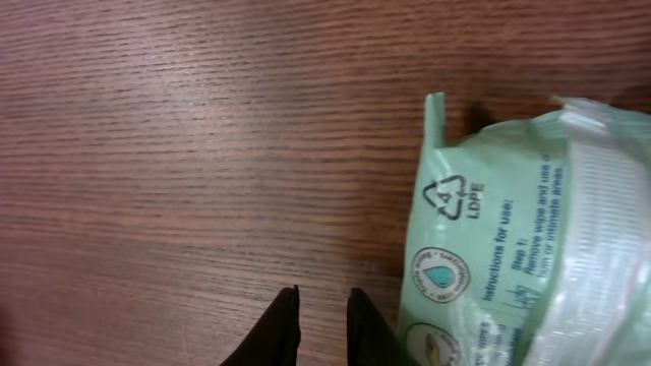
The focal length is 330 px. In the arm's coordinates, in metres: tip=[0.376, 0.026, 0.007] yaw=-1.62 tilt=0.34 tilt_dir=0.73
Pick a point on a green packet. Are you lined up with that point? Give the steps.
Green packet: pixel (527, 293)
Spot straight below the gripper: (336, 273)
Gap right in the image ≈ 0.045 m
Gap up in the image ≈ 0.020 m (as if seen from straight overhead; perspective puts the point's pixel below the landing spot)
Image right, in the arm's axes = (cos(yaw), sin(yaw)) = (cos(-1.62), sin(-1.62)) = (-0.049, -0.999)
Image up, in the arm's axes = (-sin(yaw), cos(yaw)) = (0.999, -0.049)
Move = gap right × image right + gap up × image up = 0.045 × (-0.049, -0.999) + 0.020 × (0.999, -0.049) = (0.018, -0.046) m
New position = tip + move = (0.376, 0.026) + (0.018, -0.046) = (0.394, -0.020) m
Length of the move = √(0.018² + (-0.046)²) = 0.049 m
Lined up (within 0.02 m)? 0.049 ≥ 0.02, so no
